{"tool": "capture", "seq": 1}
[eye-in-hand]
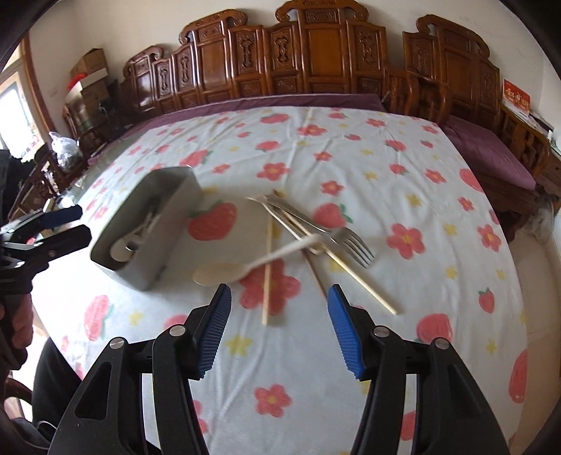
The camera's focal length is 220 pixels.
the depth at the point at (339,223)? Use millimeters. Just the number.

277

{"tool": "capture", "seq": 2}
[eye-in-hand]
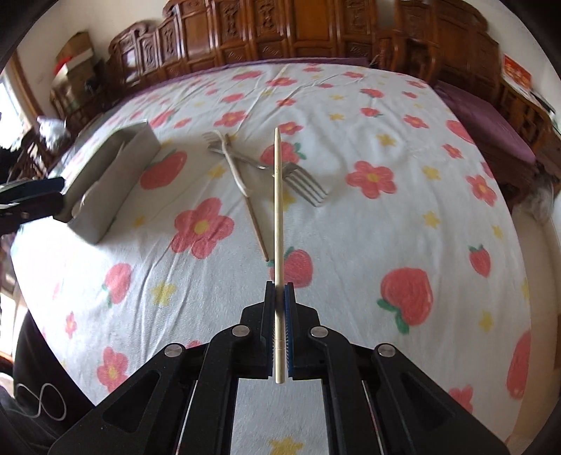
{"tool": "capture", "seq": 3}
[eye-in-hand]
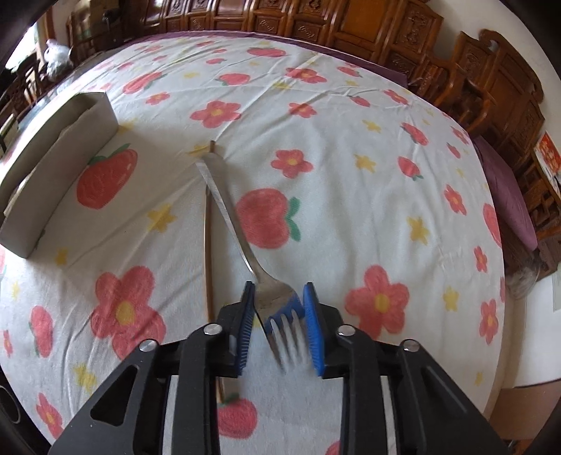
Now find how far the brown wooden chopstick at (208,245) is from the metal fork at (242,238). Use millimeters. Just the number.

24

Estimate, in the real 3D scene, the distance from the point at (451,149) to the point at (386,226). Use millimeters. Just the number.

264

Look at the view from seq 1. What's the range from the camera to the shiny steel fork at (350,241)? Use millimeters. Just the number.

240

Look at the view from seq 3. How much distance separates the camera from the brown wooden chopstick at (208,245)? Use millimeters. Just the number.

143

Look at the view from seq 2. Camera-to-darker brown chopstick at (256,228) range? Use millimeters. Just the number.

192

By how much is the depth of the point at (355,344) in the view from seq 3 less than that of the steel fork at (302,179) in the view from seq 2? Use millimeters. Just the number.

134

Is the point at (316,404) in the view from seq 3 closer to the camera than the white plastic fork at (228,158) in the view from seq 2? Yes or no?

yes

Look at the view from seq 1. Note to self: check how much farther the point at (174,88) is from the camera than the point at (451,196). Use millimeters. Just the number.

891

